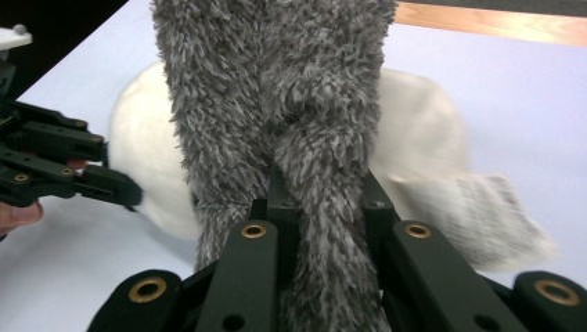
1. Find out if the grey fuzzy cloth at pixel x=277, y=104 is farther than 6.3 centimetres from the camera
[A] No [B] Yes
[B]
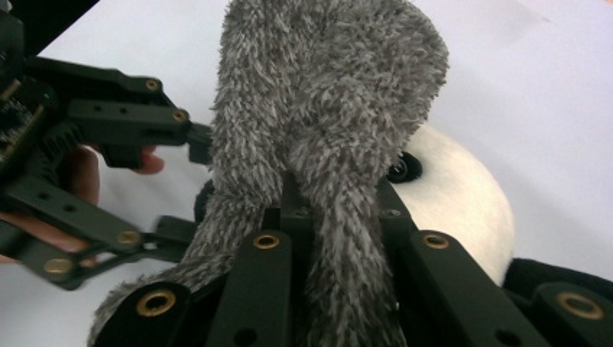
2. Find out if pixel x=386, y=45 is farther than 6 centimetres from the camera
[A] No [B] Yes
[B]
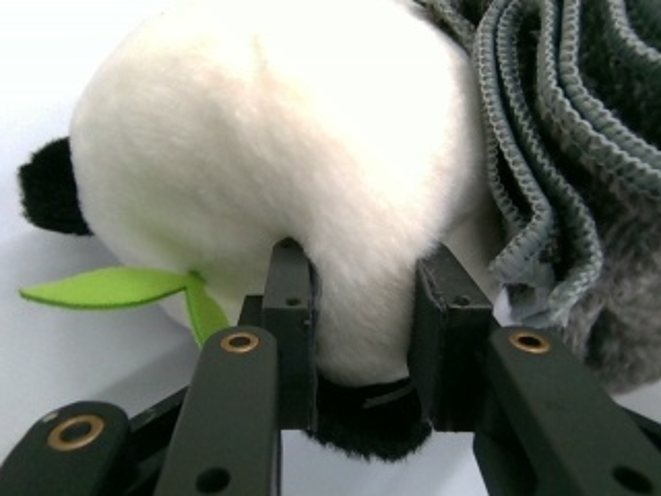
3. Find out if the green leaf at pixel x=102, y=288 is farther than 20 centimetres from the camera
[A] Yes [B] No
[B]
